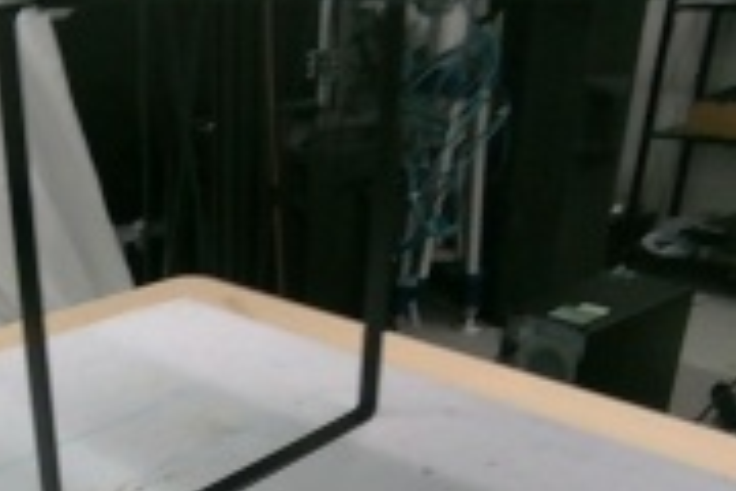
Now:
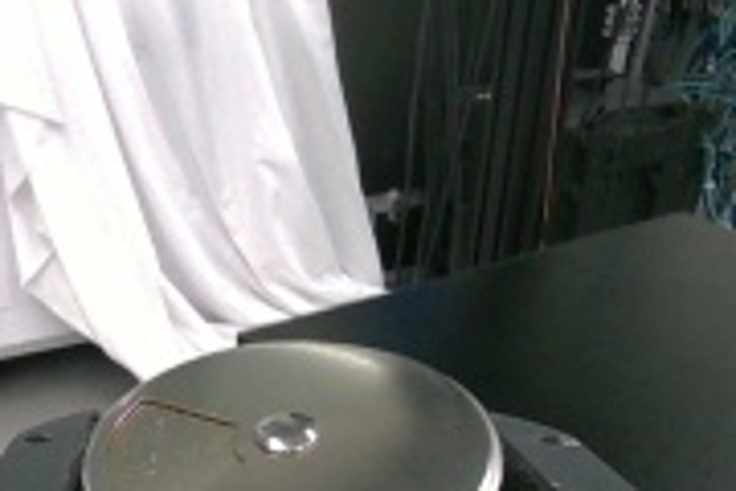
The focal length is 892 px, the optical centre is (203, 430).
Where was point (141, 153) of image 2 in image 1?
out of view
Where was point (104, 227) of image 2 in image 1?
out of view
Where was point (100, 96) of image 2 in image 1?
out of view
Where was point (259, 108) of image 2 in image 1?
out of view
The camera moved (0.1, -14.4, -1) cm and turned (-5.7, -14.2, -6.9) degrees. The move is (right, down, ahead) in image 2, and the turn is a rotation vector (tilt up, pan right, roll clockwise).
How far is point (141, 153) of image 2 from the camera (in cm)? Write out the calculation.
In image 1: out of view, so can't triangulate
Estimated depth ≈ 174.7 cm
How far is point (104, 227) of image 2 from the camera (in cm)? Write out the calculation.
In image 1: out of view, so can't triangulate
Estimated depth ≈ 174.7 cm
